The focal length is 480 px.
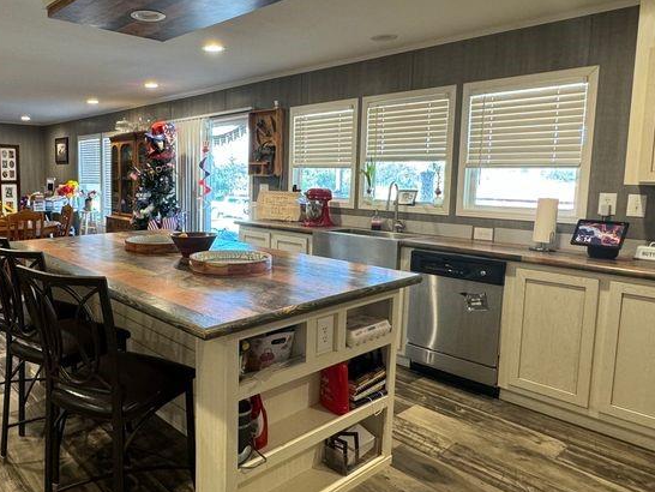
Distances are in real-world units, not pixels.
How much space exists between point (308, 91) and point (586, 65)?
7.20 feet

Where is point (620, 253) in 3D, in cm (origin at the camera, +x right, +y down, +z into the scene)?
(162, 3, 317)

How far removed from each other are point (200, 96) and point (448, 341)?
4.06m

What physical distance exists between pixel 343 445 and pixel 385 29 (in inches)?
106

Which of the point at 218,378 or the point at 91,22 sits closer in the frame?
the point at 218,378

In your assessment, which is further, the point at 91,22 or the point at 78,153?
the point at 78,153

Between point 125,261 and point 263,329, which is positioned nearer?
point 263,329

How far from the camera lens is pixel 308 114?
454 cm

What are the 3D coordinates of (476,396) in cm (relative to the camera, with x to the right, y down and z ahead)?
(86, 92, 324)

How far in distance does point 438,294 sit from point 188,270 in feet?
5.88

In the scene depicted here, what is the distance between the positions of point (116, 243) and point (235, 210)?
2.79m

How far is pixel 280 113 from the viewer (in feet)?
15.4

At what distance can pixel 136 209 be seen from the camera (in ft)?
16.9

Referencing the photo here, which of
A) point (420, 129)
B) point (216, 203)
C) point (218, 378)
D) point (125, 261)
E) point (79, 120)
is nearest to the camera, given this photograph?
point (218, 378)

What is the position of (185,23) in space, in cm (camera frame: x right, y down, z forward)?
(-82, -127, 256)

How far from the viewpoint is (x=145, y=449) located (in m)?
2.23

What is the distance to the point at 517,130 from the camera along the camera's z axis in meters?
3.49

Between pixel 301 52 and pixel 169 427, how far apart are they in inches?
119

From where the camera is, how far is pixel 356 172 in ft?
14.0

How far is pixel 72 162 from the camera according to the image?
8357 mm

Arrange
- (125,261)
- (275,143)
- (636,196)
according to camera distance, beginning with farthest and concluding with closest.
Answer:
(275,143) → (636,196) → (125,261)

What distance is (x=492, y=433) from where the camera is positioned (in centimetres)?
279

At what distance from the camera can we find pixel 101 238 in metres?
2.92
